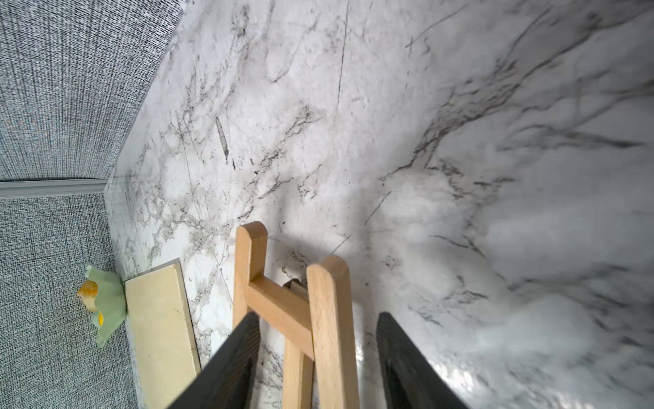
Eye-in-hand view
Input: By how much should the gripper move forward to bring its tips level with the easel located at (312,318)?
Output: 1.7 centimeters
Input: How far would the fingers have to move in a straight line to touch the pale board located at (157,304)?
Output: 44.3 centimeters
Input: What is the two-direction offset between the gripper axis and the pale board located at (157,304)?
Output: Left 29.0 centimeters / down 25.2 centimeters
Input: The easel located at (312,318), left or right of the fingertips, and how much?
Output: Left 0.4 centimeters
